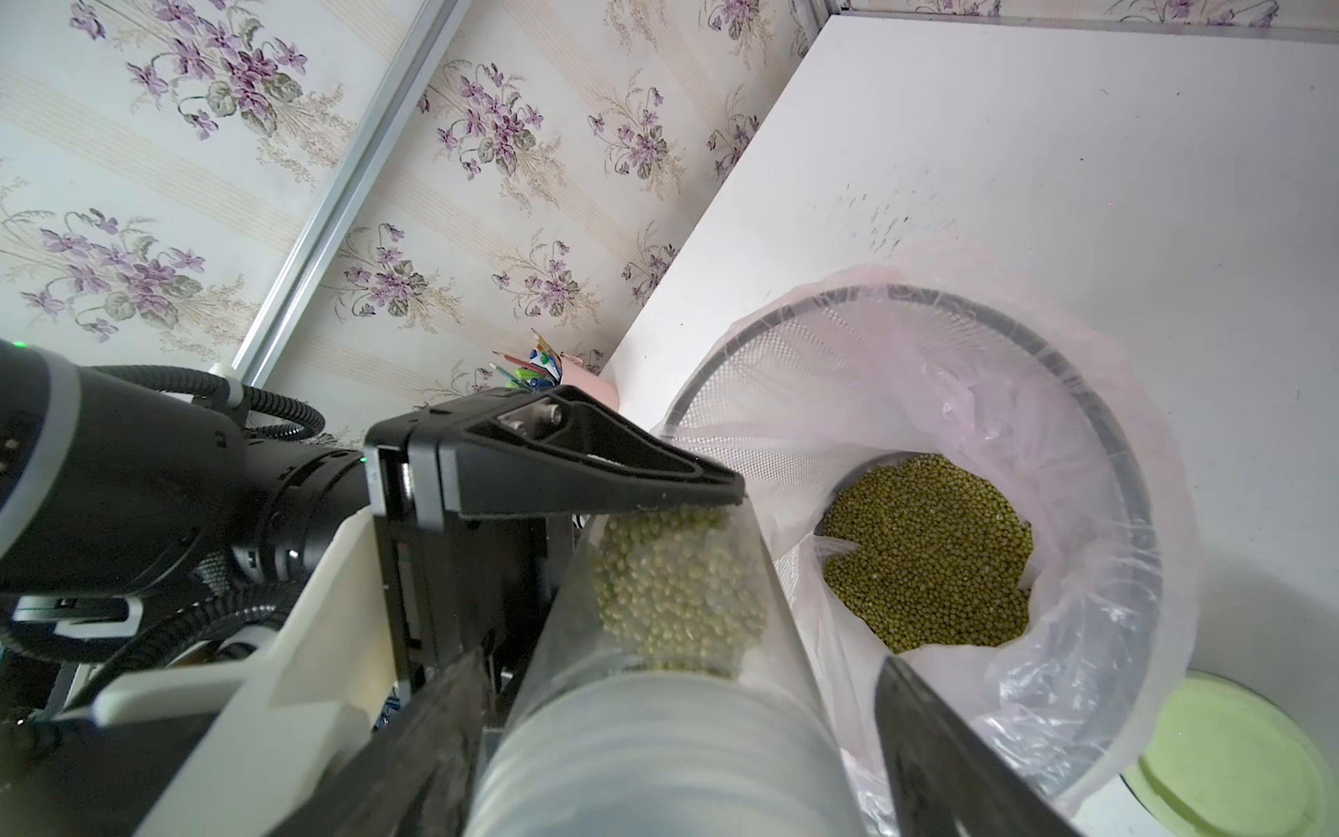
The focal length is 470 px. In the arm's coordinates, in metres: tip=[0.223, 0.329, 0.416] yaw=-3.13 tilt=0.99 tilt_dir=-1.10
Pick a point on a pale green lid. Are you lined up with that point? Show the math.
Pale green lid: at (1229, 774)
Spot straight below the gripper: (936, 635)
Error right in the picture ≈ 0.133 m
Error up in the picture ≈ -0.058 m
Picture right, in the arm's axes = (cos(yaw), sin(yaw)) = (cos(-3.13), sin(-3.13)) = (-1.000, -0.012)
Picture up, in the arm's axes = (-sin(yaw), cos(yaw)) = (0.012, -1.000)
Move = error right · picture right + error up · picture up = 0.133 · (-1.000, -0.012) + (-0.058) · (0.012, -1.000) = (-0.134, 0.056) m
New position = tip + move = (0.223, 0.329) + (-0.134, 0.056) = (0.089, 0.385) m
Length of the move = √((-0.134)² + 0.056²) = 0.145 m
Lined up (within 0.02 m)? 0.145 ≥ 0.02, so no
